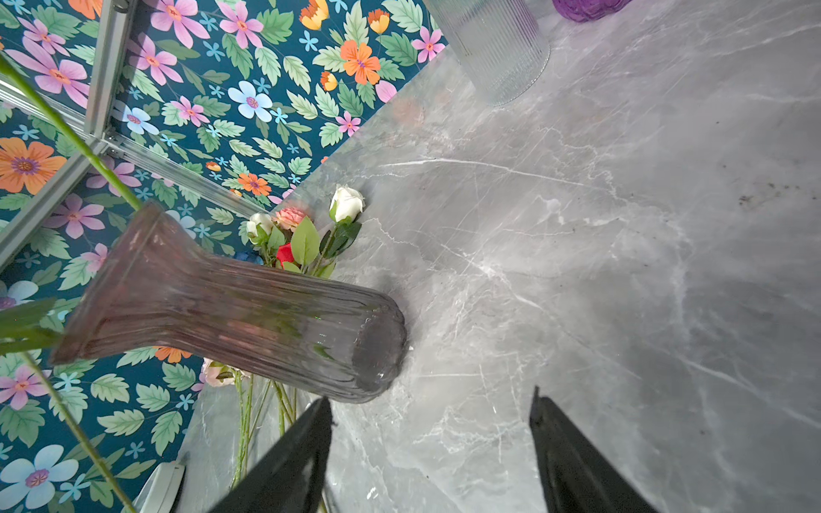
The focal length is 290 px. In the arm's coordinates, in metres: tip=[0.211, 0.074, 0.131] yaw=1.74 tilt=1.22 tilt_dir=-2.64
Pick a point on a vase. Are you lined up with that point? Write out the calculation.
Vase: pixel (314, 334)
Going straight down, the gripper lands at: (566, 436)
Offset right in the image ~ -0.146 m
Offset up in the image ~ 0.070 m
Image right, in the arm's axes = (cos(yaw), sin(yaw)) = (cos(1.74), sin(1.74)) = (-0.168, 0.986)
Image up, in the arm's axes = (-sin(yaw), cos(yaw)) = (-0.986, -0.168)
Move = offset right * image right + offset up * image up = -0.146 * (-0.168, 0.986) + 0.070 * (-0.986, -0.168) = (-0.044, -0.156) m
New position = tip + move = (0.211, 0.074) + (-0.044, -0.156) = (0.167, -0.082) m
Length of the move = sqrt((-0.044)**2 + (-0.156)**2) = 0.162 m
Lined up (within 0.02 m)? 0.162 >= 0.02, so no
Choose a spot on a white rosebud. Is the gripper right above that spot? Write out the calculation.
White rosebud: pixel (349, 201)
Going straight down, the gripper lands at: (566, 436)
Offset right in the image ~ -0.224 m
Offset up in the image ~ 0.294 m
Image right, in the arm's axes = (cos(yaw), sin(yaw)) = (cos(1.74), sin(1.74)) = (-0.168, 0.986)
Image up, in the arm's axes = (-sin(yaw), cos(yaw)) = (-0.986, -0.168)
Move = offset right * image right + offset up * image up = -0.224 * (-0.168, 0.986) + 0.294 * (-0.986, -0.168) = (-0.252, -0.270) m
New position = tip + move = (0.211, 0.074) + (-0.252, -0.270) = (-0.041, -0.196) m
Length of the move = sqrt((-0.252)**2 + (-0.270)**2) = 0.369 m
Lined up (within 0.02 m)? 0.369 >= 0.02, so no
